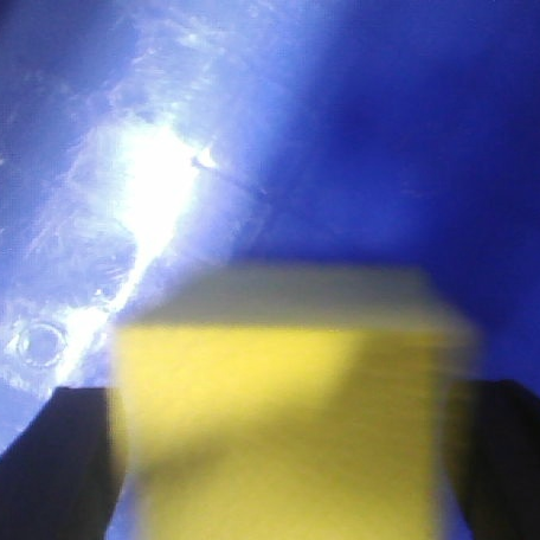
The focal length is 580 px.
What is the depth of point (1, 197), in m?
0.145
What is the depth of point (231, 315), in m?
0.090
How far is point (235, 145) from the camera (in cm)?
14.2
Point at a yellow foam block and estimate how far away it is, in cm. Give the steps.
Position in the image: (280, 393)
Endpoints: (114, 418), (437, 418)
Size in the image = 437 - 114 = 323 px
Real size: about 4.8 cm
Distance = focal length * real size / size in the image = 580 * 4.8 / 323 = 8.6 cm
